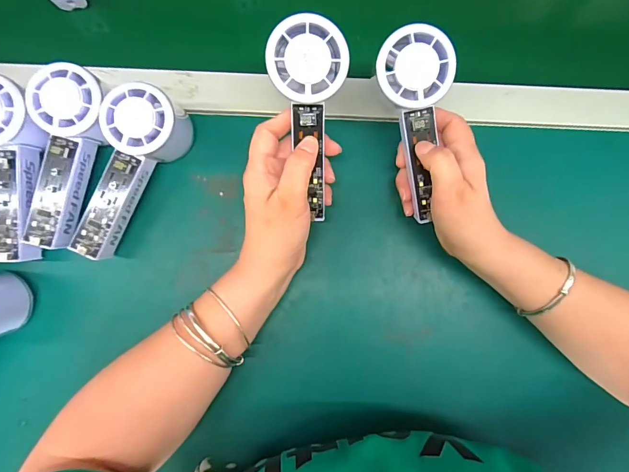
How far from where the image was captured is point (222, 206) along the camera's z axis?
36.0 cm

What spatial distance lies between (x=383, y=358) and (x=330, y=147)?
202 millimetres

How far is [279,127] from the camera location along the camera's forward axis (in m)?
0.31

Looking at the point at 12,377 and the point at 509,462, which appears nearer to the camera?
the point at 509,462

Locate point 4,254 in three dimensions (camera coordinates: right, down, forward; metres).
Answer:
(-0.259, 0.015, 0.326)

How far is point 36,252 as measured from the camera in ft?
1.14

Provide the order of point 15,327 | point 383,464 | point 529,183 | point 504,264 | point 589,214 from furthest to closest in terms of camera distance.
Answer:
point 529,183 > point 589,214 > point 15,327 > point 504,264 > point 383,464

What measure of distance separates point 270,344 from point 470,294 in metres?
0.20

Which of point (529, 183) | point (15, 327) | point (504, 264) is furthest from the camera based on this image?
point (529, 183)

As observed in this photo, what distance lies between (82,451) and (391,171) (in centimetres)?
32.6

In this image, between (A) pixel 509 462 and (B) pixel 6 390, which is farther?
(B) pixel 6 390

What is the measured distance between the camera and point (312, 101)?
271 millimetres

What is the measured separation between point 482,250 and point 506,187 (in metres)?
0.26

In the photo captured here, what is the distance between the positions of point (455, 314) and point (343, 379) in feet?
0.40

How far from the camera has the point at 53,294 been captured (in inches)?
14.07

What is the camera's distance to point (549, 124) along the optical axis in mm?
439

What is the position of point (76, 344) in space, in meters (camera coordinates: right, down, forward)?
(-0.219, 0.099, 0.361)

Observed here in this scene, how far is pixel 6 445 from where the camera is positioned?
345 millimetres

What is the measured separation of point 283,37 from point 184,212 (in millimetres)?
188

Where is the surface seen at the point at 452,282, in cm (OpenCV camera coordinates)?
(13.3, 4.4, 35.1)

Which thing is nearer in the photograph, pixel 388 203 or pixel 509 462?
pixel 509 462

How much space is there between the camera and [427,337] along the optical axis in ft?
1.16

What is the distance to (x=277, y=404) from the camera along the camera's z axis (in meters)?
0.35
